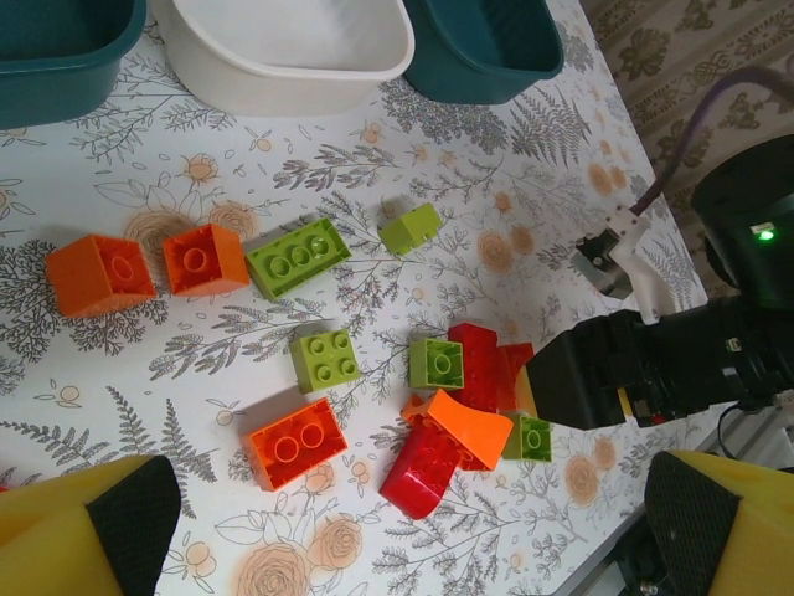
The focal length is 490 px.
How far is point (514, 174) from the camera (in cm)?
46.3
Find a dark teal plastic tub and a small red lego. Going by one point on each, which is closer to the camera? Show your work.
Dark teal plastic tub: pixel (62, 46), depth ≈ 26.5 cm
Small red lego: pixel (417, 481), depth ≈ 29.5 cm
Compare the depths: 26.5 < 29.5
Closer to the camera: dark teal plastic tub
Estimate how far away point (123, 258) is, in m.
0.24
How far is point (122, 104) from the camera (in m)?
0.28
